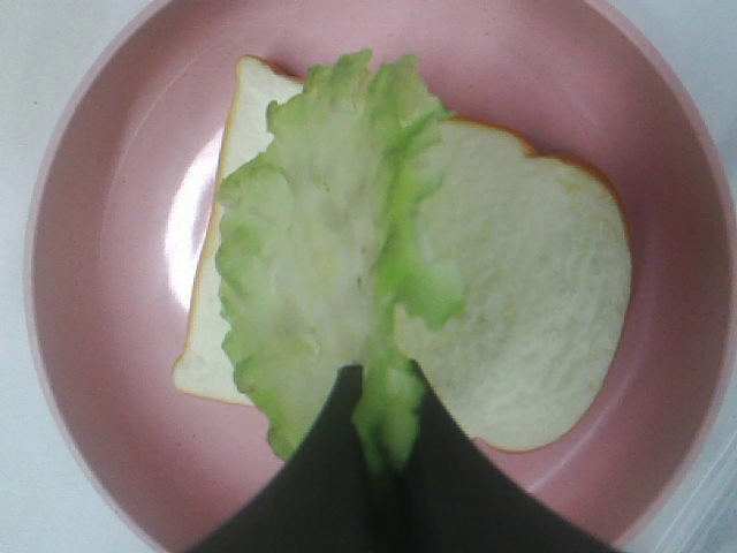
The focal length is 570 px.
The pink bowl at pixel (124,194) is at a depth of one hundred eighty-eight millimetres.
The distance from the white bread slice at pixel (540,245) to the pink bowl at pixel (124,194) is one hundred thirty-two millimetres.
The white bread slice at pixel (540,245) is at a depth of one hundred sixty-seven millimetres.
